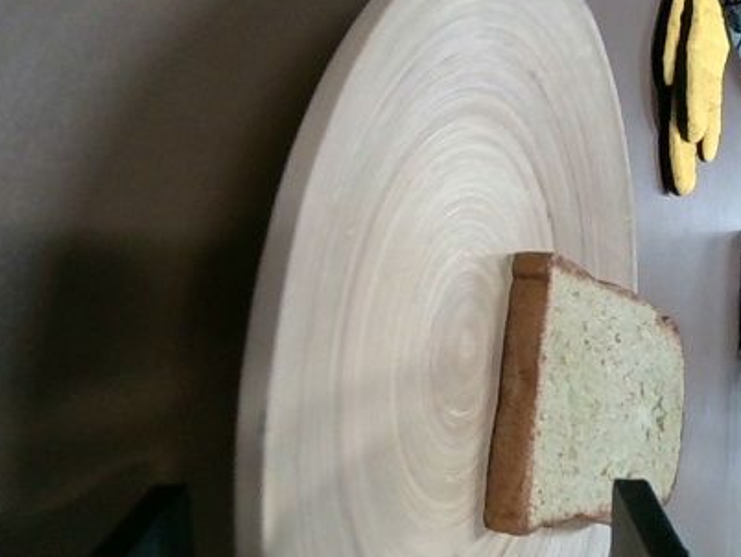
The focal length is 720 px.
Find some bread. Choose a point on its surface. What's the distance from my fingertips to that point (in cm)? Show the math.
Where the fingertips would meet: pixel (405, 495), depth ≈ 16.4 cm
Bread: pixel (594, 373), depth ≈ 32.6 cm
Forward = object depth − fingertip depth = 32.6 − 16.4 = 16.2 cm
Right of the fingertips ≈ 7.6 cm
Down from the fingertips ≈ 0.5 cm
Straight-line distance = √(forward² + right² + down²) = √(16.2² + 7.6² + 0.5²) = 17.9 cm
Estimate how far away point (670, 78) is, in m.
0.612
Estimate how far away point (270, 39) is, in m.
0.193
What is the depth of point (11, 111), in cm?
13.1
